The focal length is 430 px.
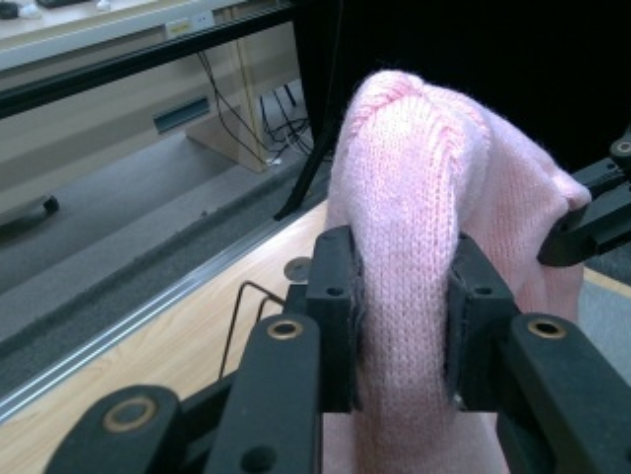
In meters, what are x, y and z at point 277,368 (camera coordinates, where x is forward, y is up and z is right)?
(0.062, -0.019, -0.005)

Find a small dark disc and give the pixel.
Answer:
(298, 269)

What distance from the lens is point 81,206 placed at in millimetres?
1791

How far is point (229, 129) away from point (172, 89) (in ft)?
1.153

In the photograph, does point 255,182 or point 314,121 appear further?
point 255,182

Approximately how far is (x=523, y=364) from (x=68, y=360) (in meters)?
1.415

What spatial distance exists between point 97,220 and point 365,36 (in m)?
1.214

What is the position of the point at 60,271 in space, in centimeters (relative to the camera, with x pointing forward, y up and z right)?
(151.9, -11.7, -86.6)

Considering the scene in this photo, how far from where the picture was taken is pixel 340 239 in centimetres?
9.6

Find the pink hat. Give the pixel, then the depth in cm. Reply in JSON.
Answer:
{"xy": [413, 178], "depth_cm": 9.1}

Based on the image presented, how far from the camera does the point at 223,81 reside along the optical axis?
1593 millimetres

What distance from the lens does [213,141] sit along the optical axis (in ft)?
6.555

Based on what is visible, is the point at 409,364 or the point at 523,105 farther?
the point at 523,105

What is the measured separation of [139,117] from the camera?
4.674 ft

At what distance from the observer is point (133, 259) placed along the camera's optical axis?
60.42 inches

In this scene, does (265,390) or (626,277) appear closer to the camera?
(265,390)

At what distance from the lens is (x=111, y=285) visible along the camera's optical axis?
1449 mm

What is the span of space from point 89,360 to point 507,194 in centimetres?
133.8

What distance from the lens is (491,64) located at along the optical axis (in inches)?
47.93
